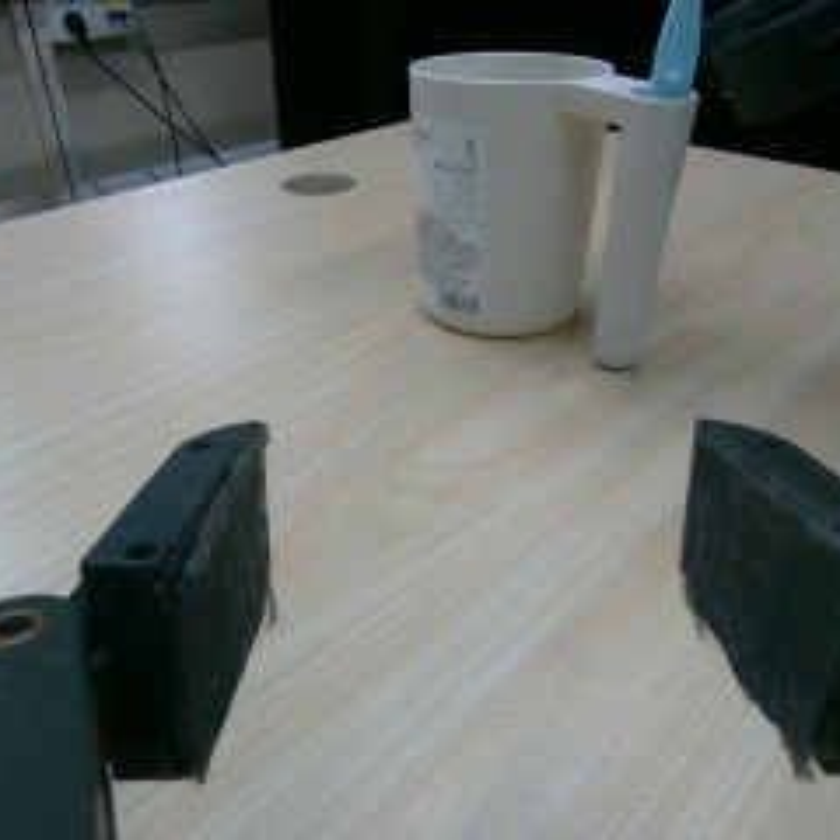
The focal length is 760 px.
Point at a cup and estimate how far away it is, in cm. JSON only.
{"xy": [516, 113], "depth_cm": 25.3}
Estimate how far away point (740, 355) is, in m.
0.298
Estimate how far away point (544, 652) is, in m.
0.177
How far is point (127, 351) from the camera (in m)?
0.296
